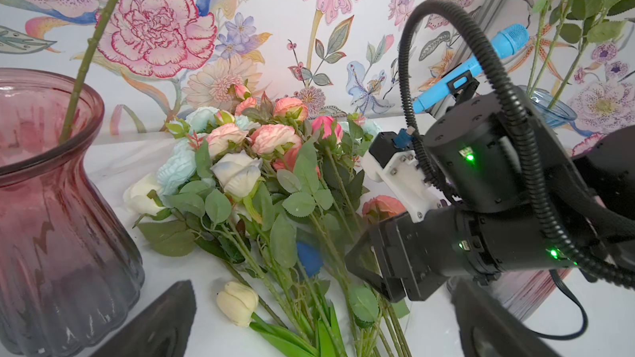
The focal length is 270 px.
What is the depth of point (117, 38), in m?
0.380
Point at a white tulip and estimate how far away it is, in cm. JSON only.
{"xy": [237, 303], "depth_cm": 27.4}
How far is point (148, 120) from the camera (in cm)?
47.2
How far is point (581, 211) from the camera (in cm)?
14.8
